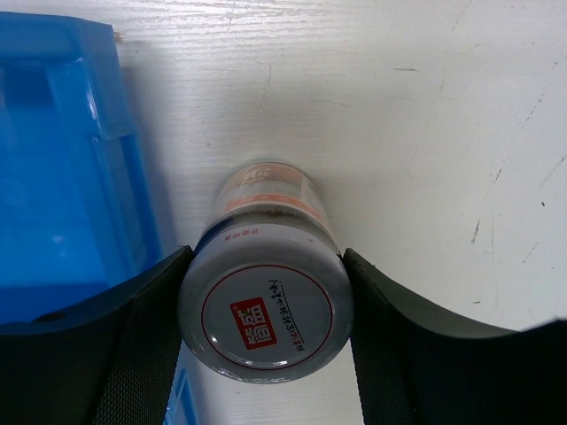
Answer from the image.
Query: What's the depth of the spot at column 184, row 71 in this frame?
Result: The spot at column 184, row 71 has a depth from the camera of 17 cm.
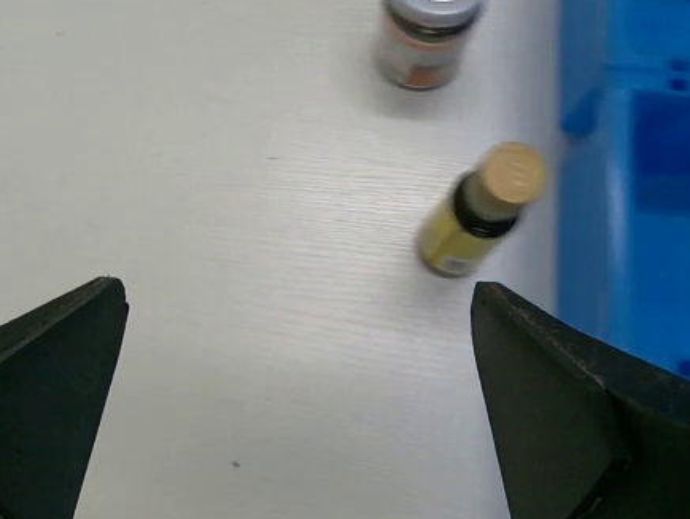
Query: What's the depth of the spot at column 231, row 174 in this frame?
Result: The spot at column 231, row 174 has a depth from the camera of 42 cm.
